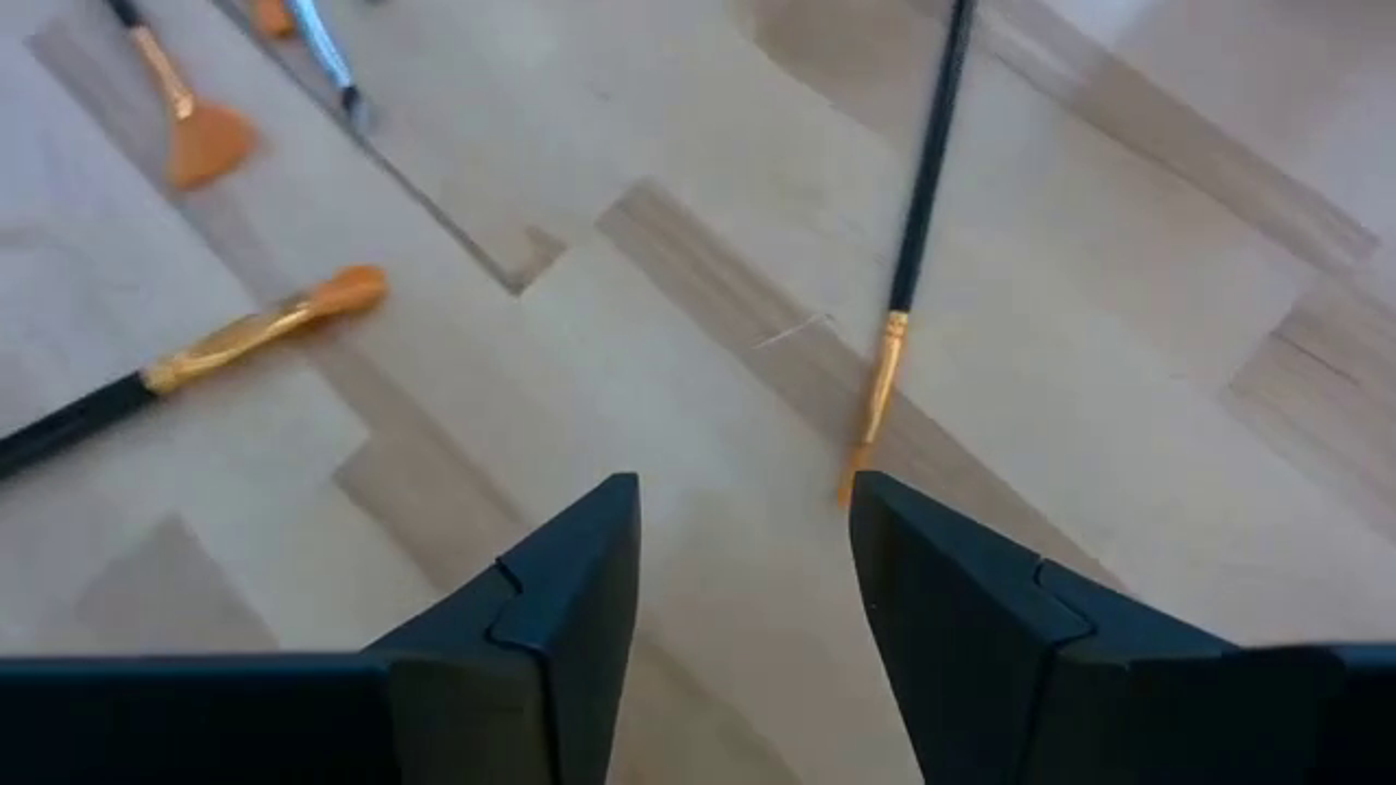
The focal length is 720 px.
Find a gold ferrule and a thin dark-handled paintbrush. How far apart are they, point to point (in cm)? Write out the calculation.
Gold ferrule: at (258, 328), depth ≈ 16.5 cm
Thin dark-handled paintbrush: at (956, 40), depth ≈ 17.6 cm
Gap across the image ≈ 18.2 cm
Depth gap = 17.6 − 16.5 = 1.1 cm
Straight-line distance = √(gap across the image² + depth gap²) = √(18.2² + 1.1²) = 18.2 cm
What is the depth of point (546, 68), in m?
0.182
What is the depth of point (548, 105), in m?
0.179
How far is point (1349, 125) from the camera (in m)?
0.165
